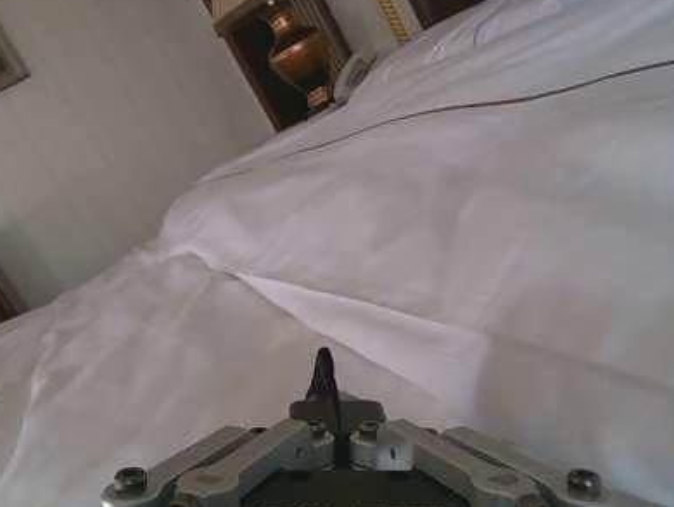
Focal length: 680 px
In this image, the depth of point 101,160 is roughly 3296 mm.
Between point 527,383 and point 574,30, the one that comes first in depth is point 527,383.
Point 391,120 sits 596 mm from the camera.
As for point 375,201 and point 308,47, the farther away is point 308,47.
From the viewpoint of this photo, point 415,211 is 388 mm away.
